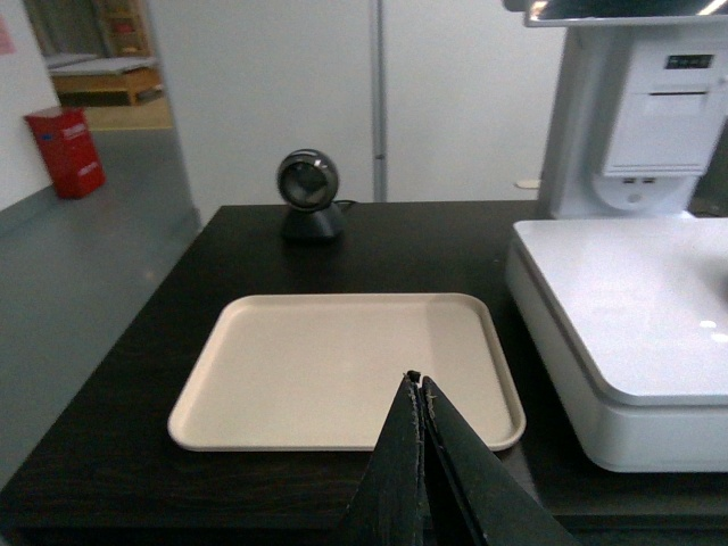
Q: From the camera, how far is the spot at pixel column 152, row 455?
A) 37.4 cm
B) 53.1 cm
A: A) 37.4 cm
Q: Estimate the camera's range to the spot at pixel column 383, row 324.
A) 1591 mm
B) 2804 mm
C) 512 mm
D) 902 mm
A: C) 512 mm
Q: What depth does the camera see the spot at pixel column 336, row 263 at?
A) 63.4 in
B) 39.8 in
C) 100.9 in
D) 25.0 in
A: D) 25.0 in
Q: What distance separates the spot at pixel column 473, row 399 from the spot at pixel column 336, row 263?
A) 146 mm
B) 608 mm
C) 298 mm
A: C) 298 mm
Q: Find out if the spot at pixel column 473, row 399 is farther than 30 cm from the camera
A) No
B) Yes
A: B) Yes
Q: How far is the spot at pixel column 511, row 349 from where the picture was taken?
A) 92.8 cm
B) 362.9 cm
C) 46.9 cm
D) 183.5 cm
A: C) 46.9 cm
